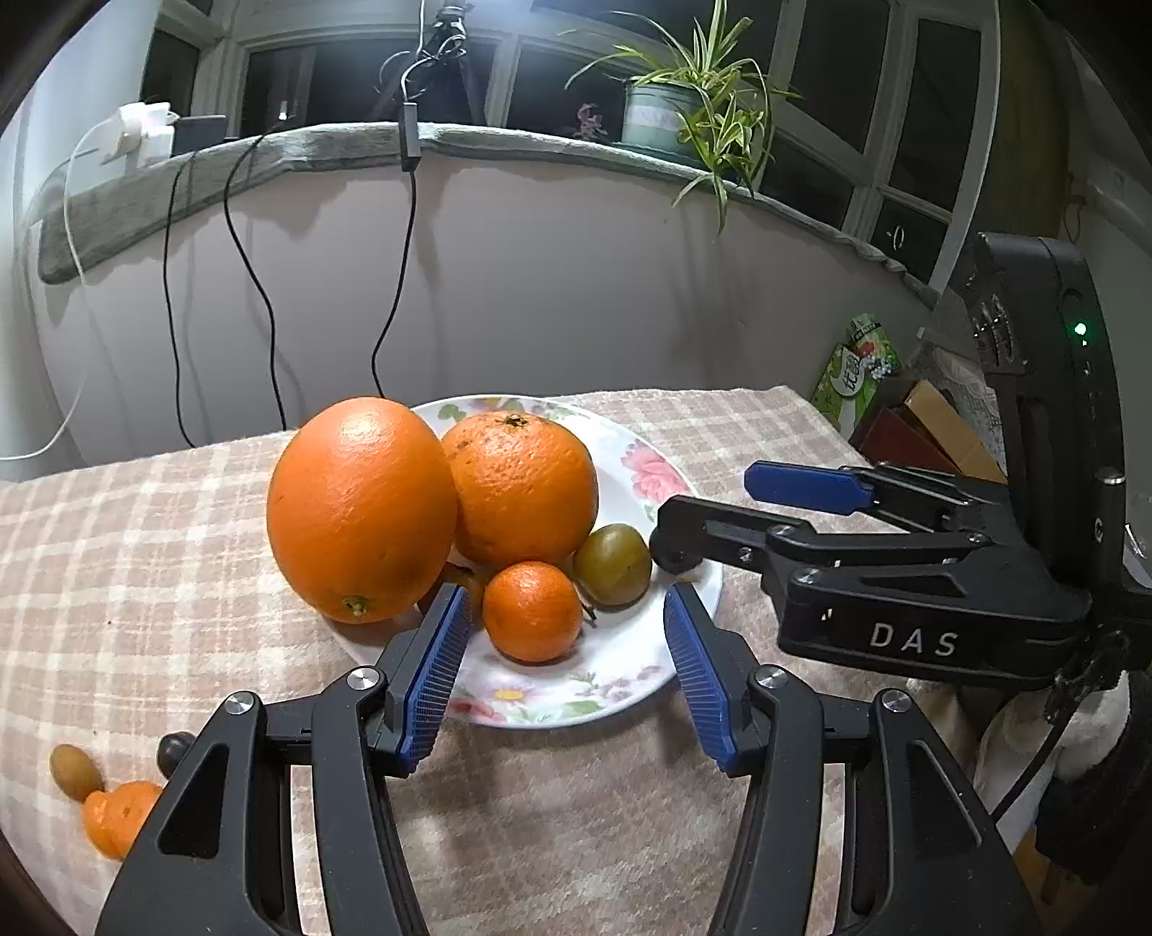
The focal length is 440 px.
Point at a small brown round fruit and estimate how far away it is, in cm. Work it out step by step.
Pixel: (613, 560)
Endpoints: (600, 528), (625, 604)
Apparent span = sqrt((625 - 600)**2 + (604 - 528)**2) = 80 px
Real span ~ 3.3 cm
Distance = focal length * real span / apparent span = 440 * 3.3 / 80 = 18.1 cm
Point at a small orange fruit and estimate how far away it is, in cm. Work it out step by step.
Pixel: (533, 612)
Endpoints: (486, 630), (577, 595)
Apparent span = sqrt((577 - 486)**2 + (630 - 595)**2) = 97 px
Real span ~ 3.4 cm
Distance = focal length * real span / apparent span = 440 * 3.4 / 97 = 15.4 cm
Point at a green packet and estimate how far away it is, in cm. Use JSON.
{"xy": [865, 358], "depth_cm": 63.3}
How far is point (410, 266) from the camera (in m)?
0.369
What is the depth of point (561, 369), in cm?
51.9
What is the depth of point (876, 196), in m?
1.256
